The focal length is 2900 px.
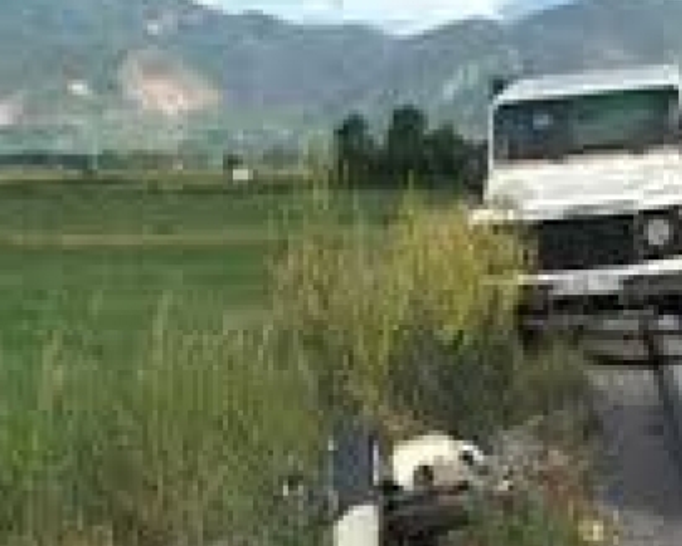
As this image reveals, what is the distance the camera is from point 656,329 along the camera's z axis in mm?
24444

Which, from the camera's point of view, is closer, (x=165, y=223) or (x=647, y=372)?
(x=647, y=372)

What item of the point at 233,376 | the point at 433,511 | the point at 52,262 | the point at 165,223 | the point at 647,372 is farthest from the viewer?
the point at 165,223

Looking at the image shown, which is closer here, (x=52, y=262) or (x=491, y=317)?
(x=491, y=317)

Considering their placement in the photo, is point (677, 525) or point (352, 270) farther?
point (352, 270)

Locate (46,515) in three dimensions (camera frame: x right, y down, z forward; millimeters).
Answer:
(-1130, 928, 11131)

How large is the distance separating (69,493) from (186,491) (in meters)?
0.46

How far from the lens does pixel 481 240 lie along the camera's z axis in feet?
62.6

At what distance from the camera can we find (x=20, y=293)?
39.5 metres

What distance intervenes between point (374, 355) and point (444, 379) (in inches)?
21.9

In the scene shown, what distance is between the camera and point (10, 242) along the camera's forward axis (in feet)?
207

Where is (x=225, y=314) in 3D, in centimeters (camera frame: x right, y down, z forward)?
(-63, 23, 1594)

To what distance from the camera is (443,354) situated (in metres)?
16.8

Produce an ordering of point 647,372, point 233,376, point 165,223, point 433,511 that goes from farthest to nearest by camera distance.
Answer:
point 165,223
point 647,372
point 233,376
point 433,511

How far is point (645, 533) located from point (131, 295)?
2414cm

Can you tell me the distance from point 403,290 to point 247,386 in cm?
438

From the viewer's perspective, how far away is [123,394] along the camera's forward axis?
1202 cm

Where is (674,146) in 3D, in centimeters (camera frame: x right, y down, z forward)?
(267, -101, 2316)

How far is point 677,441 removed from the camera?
16357 millimetres

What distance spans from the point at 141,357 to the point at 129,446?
1.38 metres

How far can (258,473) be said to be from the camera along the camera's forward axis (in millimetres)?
11425

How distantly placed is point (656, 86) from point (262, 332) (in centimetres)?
965

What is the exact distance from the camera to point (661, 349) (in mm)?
23333
